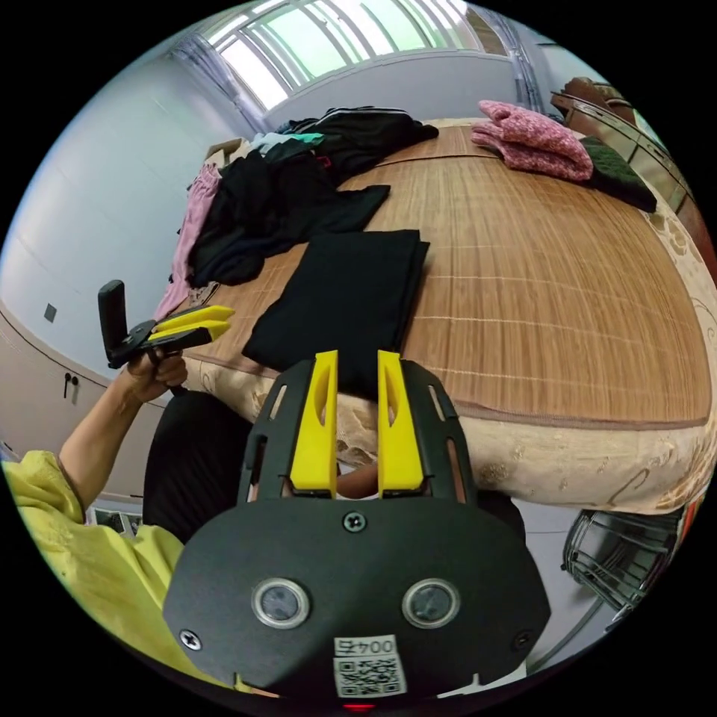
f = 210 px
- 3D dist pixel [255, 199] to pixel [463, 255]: 59 cm
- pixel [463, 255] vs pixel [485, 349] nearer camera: pixel [485, 349]
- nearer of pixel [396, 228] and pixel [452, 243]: pixel [452, 243]
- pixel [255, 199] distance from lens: 45 cm
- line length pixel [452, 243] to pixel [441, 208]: 14 cm
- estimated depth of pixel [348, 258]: 33 cm
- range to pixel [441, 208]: 36 cm
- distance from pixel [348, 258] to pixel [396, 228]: 16 cm
